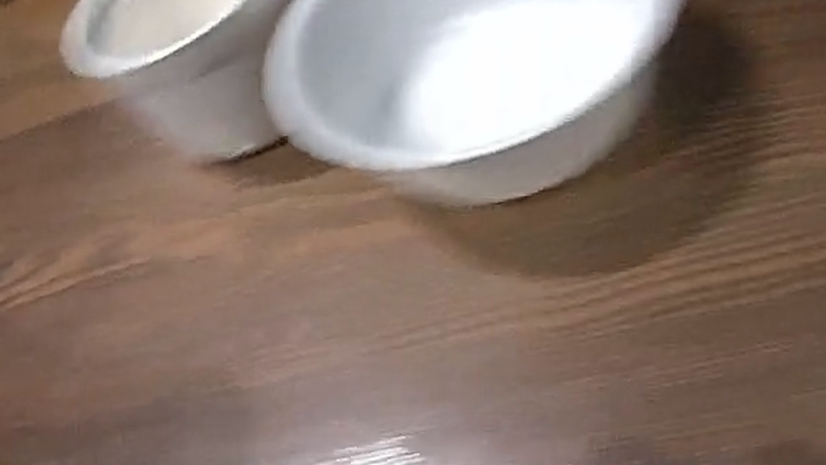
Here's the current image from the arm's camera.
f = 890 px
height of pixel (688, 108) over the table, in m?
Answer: 0.000
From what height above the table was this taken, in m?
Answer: 0.203
